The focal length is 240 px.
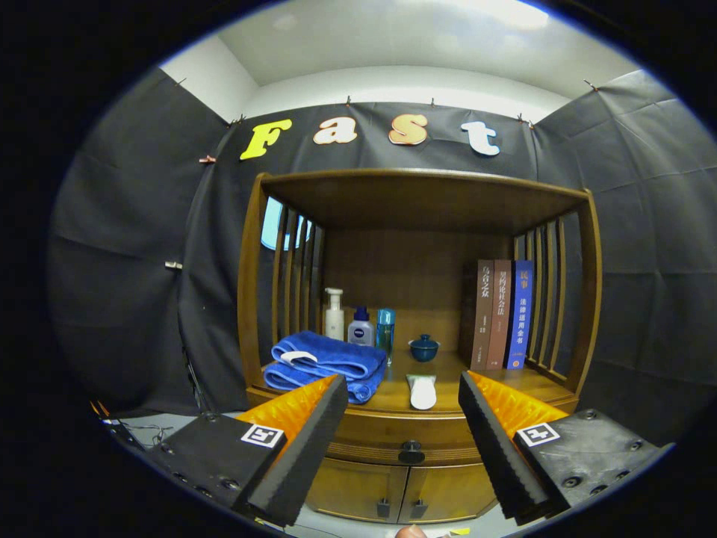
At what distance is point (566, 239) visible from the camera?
2.361ft

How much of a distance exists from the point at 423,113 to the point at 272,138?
834 mm

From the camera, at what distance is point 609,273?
508 millimetres

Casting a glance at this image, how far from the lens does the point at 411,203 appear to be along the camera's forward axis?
42.3 cm

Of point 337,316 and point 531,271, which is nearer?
point 531,271

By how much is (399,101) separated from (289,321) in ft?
4.72

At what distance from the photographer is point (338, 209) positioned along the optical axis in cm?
48.7

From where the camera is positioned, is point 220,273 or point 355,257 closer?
point 355,257

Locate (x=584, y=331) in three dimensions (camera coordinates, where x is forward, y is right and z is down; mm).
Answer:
(237, 332, 106)

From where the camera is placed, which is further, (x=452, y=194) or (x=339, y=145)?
(x=339, y=145)

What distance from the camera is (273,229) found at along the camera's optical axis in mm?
1033

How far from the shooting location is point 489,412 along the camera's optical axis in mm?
78

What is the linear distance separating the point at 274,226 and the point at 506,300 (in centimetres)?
95.7

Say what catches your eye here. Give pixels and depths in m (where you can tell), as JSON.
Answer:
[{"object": "dark-capped bottle", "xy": [361, 326], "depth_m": 0.537}, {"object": "wooden cabinet", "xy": [416, 489]}, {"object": "pump bottle", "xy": [334, 314], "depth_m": 0.530}, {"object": "dark round drawer knob", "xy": [411, 452], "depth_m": 0.252}, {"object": "folded blue towel", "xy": [323, 364], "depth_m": 0.356}, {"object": "lidded blue cup", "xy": [424, 347], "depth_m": 0.494}]

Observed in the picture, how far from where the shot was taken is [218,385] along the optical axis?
1005mm

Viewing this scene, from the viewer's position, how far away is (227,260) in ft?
3.47

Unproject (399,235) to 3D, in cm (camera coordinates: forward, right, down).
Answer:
(64.1, 10.7, -10.2)

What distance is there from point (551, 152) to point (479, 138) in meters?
0.39
